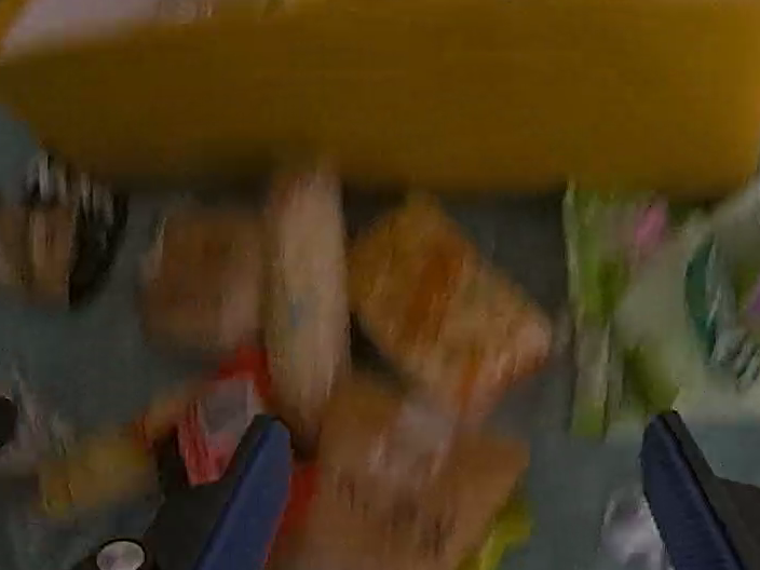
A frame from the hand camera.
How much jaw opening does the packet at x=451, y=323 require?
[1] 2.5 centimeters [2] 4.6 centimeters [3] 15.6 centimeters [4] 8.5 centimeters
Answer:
[2]
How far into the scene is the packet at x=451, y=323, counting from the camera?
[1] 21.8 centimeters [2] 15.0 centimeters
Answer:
[1]
